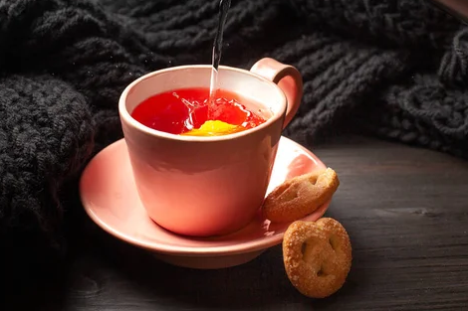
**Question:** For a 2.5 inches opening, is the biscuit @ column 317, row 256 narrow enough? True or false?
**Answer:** True.

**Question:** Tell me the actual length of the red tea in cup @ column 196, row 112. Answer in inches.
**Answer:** 3.0

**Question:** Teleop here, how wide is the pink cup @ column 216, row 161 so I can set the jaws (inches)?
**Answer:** 3.7

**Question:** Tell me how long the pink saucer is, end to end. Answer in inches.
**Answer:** 5.2

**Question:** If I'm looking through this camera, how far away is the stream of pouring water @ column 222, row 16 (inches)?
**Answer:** 22.6

